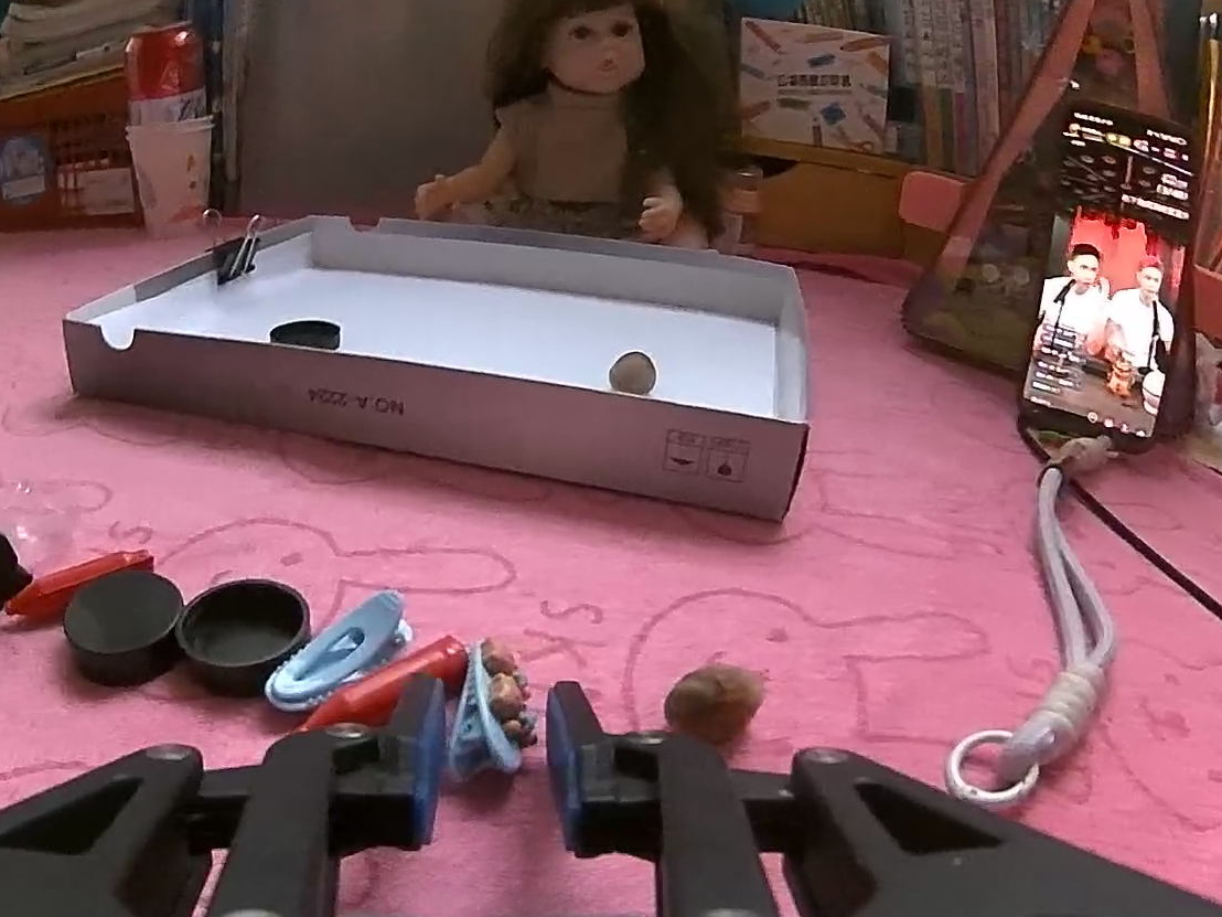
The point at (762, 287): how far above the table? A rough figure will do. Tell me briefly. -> Its height is 2 cm.
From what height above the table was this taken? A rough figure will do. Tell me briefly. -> The camera is at 14 cm.
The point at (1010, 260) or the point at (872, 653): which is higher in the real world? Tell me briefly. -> The point at (1010, 260) is higher.
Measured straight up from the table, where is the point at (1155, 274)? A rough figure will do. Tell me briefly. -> Its height is 9 cm.
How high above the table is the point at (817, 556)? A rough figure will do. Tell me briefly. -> Its height is 0 cm.
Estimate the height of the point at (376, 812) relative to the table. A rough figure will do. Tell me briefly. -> It's 6 cm up.
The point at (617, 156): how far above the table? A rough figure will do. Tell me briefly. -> It's 7 cm up.
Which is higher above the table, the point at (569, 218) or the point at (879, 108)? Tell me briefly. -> It's the point at (879, 108).
